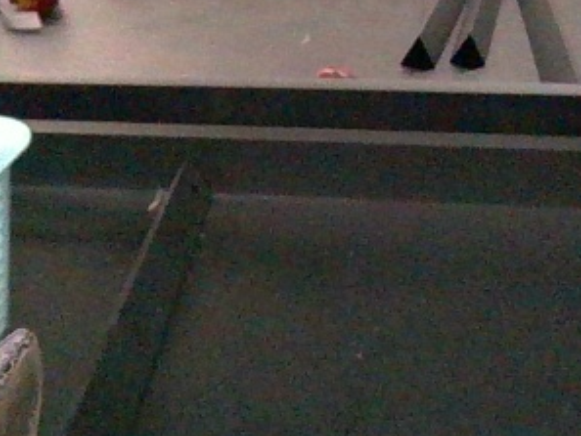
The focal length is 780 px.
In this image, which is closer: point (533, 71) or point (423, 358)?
Point (423, 358).
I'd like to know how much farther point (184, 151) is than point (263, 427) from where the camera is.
23.2 cm.
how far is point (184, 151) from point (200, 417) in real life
31.8 cm.
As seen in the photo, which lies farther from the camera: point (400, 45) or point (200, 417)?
Point (400, 45).
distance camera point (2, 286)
57.1 cm.
